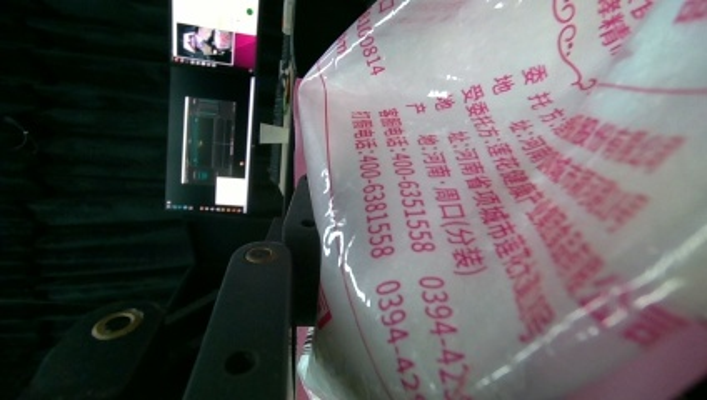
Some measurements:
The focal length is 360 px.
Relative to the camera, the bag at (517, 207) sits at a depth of 3.3 inches.
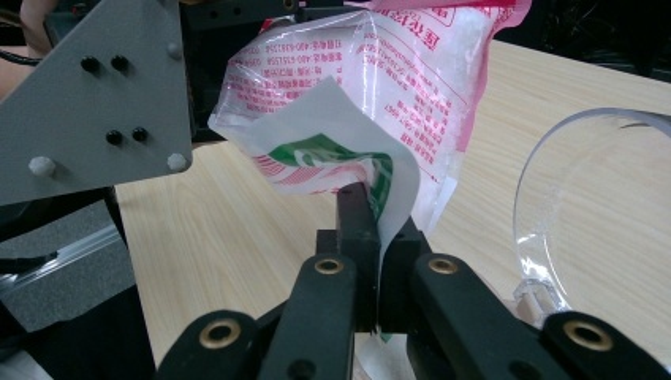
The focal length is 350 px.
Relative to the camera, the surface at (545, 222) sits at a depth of 5.7 inches.
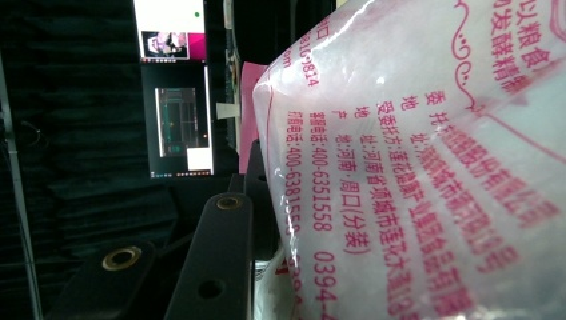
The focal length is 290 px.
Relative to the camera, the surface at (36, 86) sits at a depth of 75.6 inches.
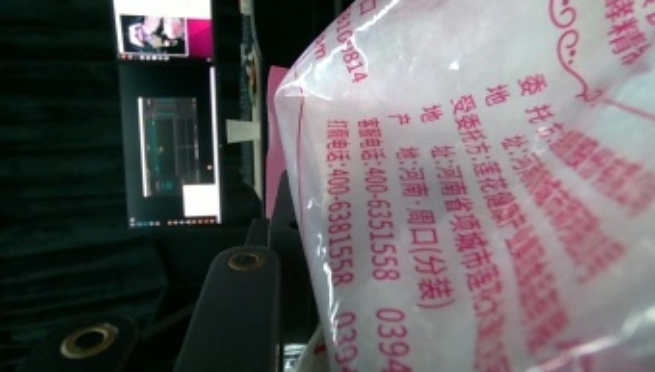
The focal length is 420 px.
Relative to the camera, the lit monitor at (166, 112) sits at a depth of 72.3 inches.
